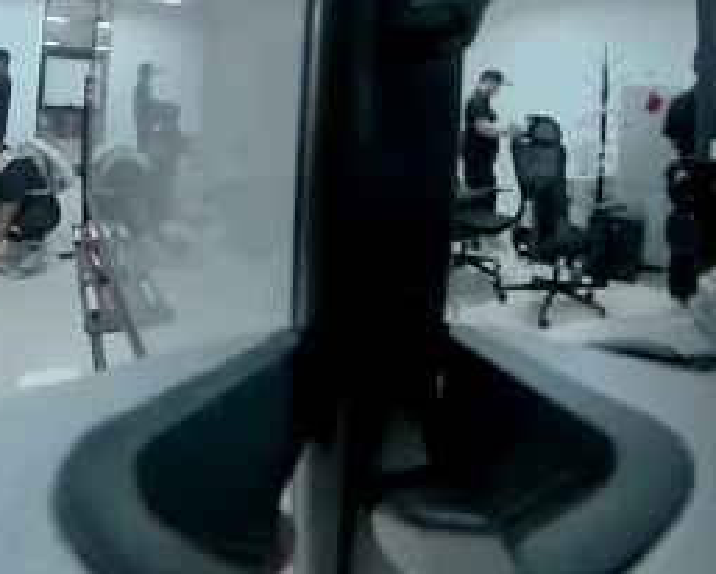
**Tell me which of the spot at (497,310) and the spot at (578,32) is more distant from the lens. Reply in plain English.**
The spot at (578,32) is the more distant one.

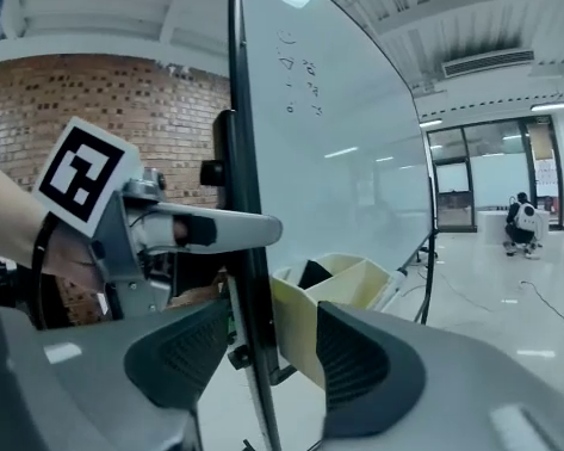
**Tell me which of the spot at (191,189) and the spot at (440,204) is more distant from the lens. Reply in plain English.**
The spot at (440,204) is the more distant one.

